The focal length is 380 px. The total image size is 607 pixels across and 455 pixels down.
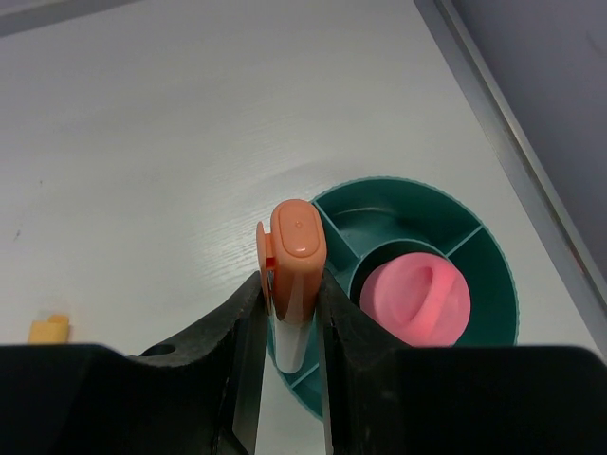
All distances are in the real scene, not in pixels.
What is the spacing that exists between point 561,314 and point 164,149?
1.209 ft

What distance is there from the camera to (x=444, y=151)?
13.54 inches

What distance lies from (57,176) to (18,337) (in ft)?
0.420

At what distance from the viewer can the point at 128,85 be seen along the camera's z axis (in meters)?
0.330

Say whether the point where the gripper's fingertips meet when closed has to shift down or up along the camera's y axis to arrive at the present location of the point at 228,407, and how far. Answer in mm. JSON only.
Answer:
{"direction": "down", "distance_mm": 17}

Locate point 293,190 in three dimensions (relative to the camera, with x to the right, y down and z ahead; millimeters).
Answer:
(-10, -34, 321)

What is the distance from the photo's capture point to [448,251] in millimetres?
237

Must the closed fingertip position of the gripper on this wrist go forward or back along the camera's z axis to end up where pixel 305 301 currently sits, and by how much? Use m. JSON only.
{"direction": "back", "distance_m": 0.020}

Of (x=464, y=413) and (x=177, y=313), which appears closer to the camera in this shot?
(x=464, y=413)

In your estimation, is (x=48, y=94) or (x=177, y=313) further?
(x=48, y=94)

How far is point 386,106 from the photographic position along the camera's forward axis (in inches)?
13.76

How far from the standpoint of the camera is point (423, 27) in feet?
1.226

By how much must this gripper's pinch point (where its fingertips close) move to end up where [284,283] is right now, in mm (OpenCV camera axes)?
(-2, -2, -29)

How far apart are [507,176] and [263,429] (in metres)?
0.309

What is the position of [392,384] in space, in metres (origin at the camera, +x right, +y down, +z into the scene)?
(0.009, 0.016, 0.038)

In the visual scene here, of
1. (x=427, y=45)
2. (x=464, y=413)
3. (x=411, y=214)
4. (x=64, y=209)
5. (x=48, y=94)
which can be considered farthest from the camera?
(x=427, y=45)

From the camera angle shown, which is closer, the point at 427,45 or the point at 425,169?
the point at 425,169

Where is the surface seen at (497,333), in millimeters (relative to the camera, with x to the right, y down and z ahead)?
(117, 63, 227)

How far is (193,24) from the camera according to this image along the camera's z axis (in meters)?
0.351

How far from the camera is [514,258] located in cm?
32.5

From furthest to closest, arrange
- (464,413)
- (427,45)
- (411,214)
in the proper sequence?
(427,45) > (411,214) > (464,413)

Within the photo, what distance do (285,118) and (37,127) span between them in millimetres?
210

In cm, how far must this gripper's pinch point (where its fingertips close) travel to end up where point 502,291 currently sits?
15.3

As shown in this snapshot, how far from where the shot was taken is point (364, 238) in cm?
30.1

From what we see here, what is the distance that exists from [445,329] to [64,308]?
27.3 cm

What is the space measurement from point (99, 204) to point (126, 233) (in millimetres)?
34

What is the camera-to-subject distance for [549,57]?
1.114 ft
